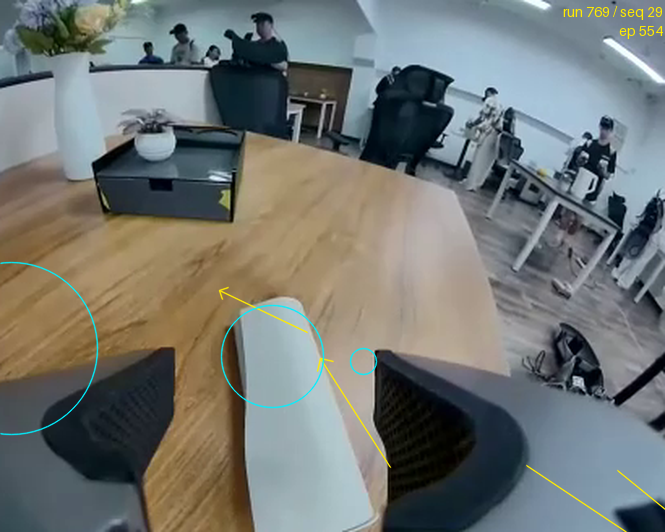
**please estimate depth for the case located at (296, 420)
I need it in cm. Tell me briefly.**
Looks like 14.3 cm.

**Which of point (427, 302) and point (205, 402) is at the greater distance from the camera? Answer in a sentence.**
My answer is point (427, 302).

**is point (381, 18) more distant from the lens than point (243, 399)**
yes

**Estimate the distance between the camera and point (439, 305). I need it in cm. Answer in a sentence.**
It's 30.3 cm away.

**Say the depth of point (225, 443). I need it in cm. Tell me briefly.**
Roughly 13.7 cm from the viewpoint.

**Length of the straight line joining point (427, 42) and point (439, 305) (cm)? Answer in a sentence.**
It's about 512.6 cm.

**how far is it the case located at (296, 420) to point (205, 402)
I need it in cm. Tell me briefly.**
About 6.7 cm.

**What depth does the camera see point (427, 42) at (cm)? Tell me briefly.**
330.6 cm from the camera.

